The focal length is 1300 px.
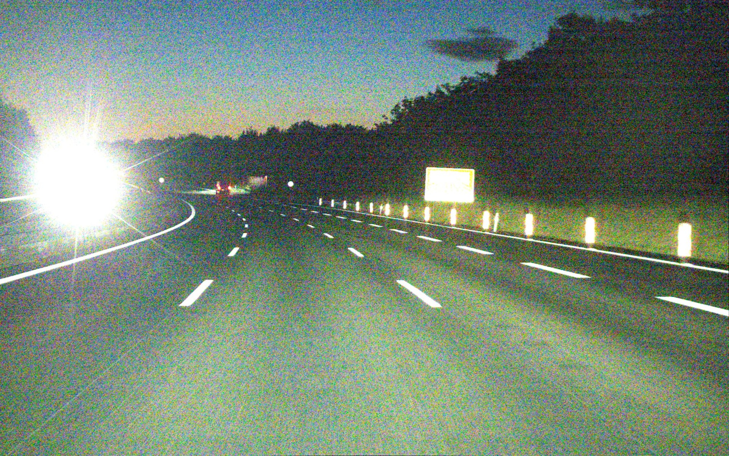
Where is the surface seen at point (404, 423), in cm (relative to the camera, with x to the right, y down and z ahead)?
(29, 137, 898)

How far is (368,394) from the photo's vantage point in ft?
34.4

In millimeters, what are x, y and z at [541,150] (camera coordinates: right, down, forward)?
(10717, -4309, 77599)

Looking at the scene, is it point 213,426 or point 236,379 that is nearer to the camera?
point 213,426

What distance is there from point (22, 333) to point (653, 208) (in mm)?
43355

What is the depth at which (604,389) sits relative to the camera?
10.8 metres

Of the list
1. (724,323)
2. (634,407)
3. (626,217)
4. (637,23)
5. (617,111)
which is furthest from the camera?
(637,23)

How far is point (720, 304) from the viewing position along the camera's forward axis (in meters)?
19.7

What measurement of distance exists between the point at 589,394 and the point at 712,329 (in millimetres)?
6036

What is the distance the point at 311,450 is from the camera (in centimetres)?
808

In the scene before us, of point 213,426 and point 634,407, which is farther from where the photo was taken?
point 634,407

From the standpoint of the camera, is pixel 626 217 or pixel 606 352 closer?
pixel 606 352

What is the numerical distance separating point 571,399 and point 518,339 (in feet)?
14.6

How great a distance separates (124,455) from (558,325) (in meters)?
9.25

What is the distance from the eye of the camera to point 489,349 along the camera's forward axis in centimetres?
1361

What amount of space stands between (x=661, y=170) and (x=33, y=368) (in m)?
45.7

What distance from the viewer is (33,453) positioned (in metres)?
7.90

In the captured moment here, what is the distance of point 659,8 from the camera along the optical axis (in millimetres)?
62276

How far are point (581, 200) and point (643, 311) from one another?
49.5m

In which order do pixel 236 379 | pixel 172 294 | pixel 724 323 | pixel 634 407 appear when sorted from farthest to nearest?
1. pixel 172 294
2. pixel 724 323
3. pixel 236 379
4. pixel 634 407

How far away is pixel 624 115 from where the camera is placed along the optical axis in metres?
63.5

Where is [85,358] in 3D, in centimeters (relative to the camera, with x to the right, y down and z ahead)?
(-271, 132, 1274)

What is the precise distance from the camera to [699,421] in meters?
9.30
